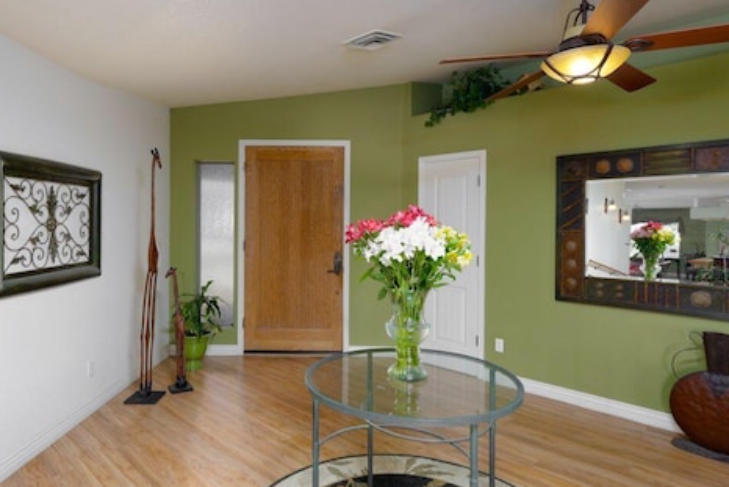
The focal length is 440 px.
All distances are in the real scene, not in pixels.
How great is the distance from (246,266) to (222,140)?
52.3 inches

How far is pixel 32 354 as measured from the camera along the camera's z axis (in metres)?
2.52

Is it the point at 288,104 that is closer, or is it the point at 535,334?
the point at 535,334

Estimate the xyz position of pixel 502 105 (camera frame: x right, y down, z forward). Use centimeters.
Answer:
(116, -117, 375)

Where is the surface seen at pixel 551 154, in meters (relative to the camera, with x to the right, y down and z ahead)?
(1.46, -0.71, 3.55)

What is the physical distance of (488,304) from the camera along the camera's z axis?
154 inches

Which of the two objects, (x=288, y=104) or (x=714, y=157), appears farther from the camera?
(x=288, y=104)

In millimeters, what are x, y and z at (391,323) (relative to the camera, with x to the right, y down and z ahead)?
(125, 384, 2154)

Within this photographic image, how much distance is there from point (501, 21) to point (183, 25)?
198 cm

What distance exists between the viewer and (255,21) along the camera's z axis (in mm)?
2488

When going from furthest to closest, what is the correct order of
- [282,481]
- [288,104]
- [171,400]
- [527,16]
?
1. [288,104]
2. [171,400]
3. [527,16]
4. [282,481]

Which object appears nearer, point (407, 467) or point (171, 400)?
point (407, 467)

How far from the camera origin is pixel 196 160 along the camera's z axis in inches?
172

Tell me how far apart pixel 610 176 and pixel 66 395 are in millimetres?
4098

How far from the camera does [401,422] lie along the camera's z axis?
5.69 ft

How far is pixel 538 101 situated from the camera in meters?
3.57

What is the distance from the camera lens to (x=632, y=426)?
3.18 metres

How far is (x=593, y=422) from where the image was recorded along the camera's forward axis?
3.23m

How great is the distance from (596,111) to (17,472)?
4396 mm

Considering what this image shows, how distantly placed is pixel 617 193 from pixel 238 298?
3.45 meters

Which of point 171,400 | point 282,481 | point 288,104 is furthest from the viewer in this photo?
point 288,104

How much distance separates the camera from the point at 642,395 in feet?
10.6

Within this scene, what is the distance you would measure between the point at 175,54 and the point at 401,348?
2.38m
